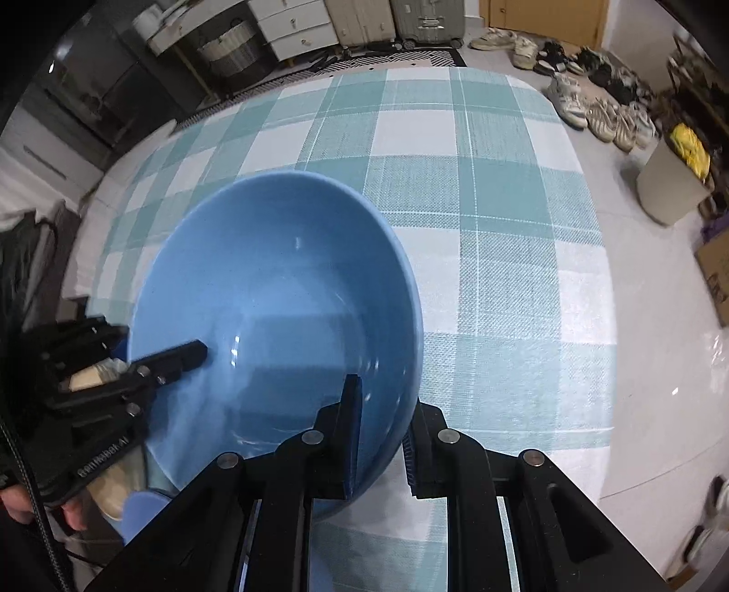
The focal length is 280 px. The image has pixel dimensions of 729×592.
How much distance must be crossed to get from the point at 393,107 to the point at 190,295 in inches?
10.47

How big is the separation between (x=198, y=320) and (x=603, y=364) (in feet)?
0.940

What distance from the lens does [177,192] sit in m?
0.281

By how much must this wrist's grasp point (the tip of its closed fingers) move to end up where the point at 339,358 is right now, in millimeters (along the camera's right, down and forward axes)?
(-24, -10, 44)

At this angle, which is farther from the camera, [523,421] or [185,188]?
[185,188]

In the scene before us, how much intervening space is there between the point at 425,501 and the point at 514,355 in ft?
0.370

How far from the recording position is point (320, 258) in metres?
0.165

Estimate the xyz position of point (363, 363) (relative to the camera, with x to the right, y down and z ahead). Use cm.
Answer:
(-0.8, 2.7, 16.2)

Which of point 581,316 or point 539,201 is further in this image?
point 539,201

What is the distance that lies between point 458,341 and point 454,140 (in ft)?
0.600

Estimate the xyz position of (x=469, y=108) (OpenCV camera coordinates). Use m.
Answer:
(0.097, -0.218, 0.221)

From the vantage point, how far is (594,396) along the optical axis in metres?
0.145

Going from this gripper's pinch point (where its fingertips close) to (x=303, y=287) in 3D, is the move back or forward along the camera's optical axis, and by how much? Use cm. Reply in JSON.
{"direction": "forward", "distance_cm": 5.0}

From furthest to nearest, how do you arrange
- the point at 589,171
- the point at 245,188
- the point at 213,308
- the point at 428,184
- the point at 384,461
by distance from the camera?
the point at 589,171 > the point at 428,184 > the point at 213,308 > the point at 245,188 > the point at 384,461

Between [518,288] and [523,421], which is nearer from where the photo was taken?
[523,421]

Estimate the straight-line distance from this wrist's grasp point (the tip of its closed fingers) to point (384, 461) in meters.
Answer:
0.042

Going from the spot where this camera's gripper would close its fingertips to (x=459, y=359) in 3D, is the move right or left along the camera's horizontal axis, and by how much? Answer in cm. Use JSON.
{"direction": "right", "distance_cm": 5.2}

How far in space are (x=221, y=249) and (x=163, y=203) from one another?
259 millimetres

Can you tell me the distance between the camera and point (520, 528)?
51 millimetres

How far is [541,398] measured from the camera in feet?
0.508

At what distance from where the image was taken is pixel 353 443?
0.081 metres

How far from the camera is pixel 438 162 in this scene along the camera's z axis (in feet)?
0.689

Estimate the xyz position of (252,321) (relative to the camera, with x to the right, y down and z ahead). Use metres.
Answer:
(-0.088, 0.004, 0.186)

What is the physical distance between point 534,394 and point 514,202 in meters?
0.145

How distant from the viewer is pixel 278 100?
0.284 metres

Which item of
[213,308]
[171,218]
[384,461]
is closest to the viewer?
[384,461]

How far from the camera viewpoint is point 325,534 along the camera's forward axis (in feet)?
0.521
